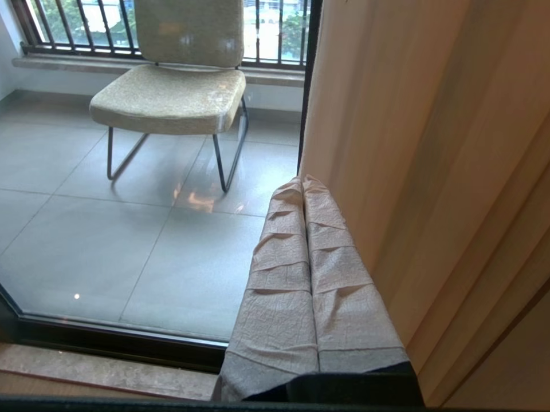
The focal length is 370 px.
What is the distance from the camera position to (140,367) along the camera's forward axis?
3.827 ft

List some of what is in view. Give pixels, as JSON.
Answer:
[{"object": "curtains", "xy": [452, 172]}]

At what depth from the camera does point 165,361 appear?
1185 mm

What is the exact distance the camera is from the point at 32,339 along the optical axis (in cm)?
121.3

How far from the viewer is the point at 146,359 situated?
1189 mm

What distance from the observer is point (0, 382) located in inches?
43.55

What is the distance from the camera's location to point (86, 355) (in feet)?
3.910

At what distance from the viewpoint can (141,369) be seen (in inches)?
45.79
